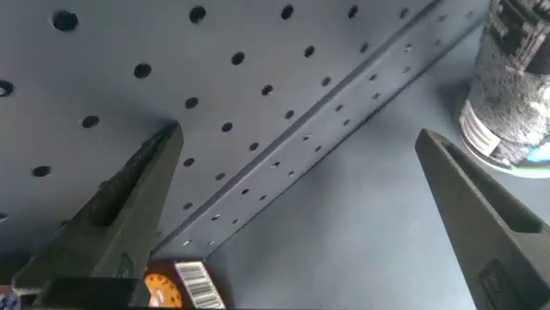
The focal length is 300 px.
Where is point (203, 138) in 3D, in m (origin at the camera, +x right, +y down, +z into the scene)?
(-0.032, -0.008, 0.137)

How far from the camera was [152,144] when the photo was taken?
0.351ft

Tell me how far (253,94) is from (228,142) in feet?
0.098

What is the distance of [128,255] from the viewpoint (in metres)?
0.084

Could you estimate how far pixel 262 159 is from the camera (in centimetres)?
17.7

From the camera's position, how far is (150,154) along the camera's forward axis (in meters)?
0.104

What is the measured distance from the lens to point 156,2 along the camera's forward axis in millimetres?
82

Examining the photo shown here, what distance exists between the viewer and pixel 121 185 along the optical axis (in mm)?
91

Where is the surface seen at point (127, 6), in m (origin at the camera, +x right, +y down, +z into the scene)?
(-0.039, -0.039, 0.079)

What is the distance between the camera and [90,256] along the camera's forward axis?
70 millimetres

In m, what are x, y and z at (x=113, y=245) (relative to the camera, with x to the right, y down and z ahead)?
(-0.040, 0.023, 0.075)

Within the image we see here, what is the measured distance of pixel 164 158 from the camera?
10.7cm

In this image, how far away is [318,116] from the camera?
17.4cm

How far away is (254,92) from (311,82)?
3.3 centimetres
